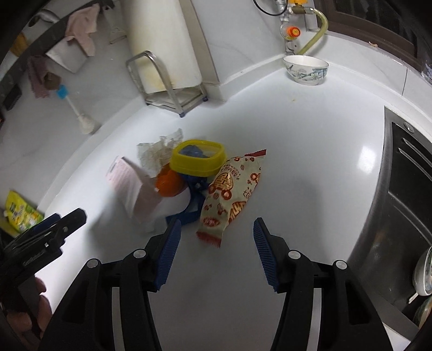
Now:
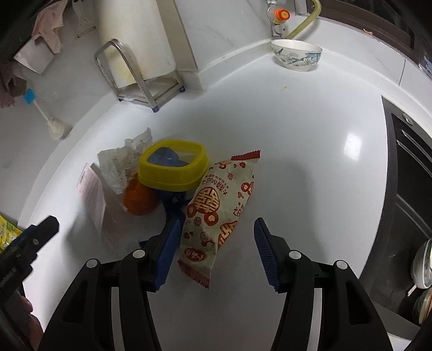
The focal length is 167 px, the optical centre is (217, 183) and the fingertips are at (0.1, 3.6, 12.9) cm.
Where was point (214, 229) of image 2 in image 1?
[228, 203]
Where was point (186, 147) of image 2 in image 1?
[208, 145]
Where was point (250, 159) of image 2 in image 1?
[258, 156]
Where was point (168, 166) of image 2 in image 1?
[195, 157]
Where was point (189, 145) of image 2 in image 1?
[211, 144]
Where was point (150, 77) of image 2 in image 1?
[179, 87]
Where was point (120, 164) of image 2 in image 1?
[155, 155]
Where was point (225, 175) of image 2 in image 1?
[238, 165]
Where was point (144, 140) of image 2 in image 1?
[175, 138]
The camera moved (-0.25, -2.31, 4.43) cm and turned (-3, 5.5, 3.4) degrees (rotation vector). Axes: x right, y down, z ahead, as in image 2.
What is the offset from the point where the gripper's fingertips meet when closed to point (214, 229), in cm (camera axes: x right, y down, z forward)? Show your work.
Same point in image 1: (228, 203)
Lens distortion: small
Corrected for the turn = (228, 203) rotated by (3, -5.5, -3.4) degrees = (213, 194)
Shift in y = 194 - 229 = -35 px
Pixels from centre = 194 - 183 = 11 px
Depth = (focal length · move down - pixels from centre · move ahead) / shift = (167 · (-2.31) - 11 · 4.43) / (-35) = (-385.77 - 48.73) / (-35) = -434.5 / (-35) = 12.4 cm
Right of the camera = (x - centre x) · depth / focal length = (214 - 217) · 12.4 / 167 = -0.2 cm
Down from the camera = (y - centre y) · depth / focal length = (229 - 183) · 12.4 / 167 = 3.4 cm
Offset = (right, down, depth) - fingertips = (-0.2, 3.4, 12.4) - (0.1, 3.6, 12.9) = (-0.3, -0.2, -0.5) cm
Would closing now pinch that exact spot? yes
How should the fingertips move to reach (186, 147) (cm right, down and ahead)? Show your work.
Same point in image 1: (208, 145)
Lens distortion: small
Corrected for the turn = (208, 145) rotated by (3, -5.5, -3.4) degrees = (189, 136)
Shift in y = 136 - 147 = -11 px
Pixels from centre = 136 - 183 = -47 px
Depth = (focal length · move down - pixels from centre · move ahead) / shift = (167 · (-2.31) - (-47) · 4.43) / (-11) = (-385.77 - (-208.21)) / (-11) = -177.56 / (-11) = 16.1 cm
Right of the camera = (x - centre x) · depth / focal length = (186 - 217) · 16.1 / 167 = -3.0 cm
Down from the camera = (y - centre y) · depth / focal length = (147 - 183) · 16.1 / 167 = -3.5 cm
Offset = (right, down, depth) - fingertips = (-3.0, -3.5, 16.1) - (0.1, 3.6, 12.9) = (-3.1, -7.1, 3.2) cm
Would closing now pinch that exact spot? no
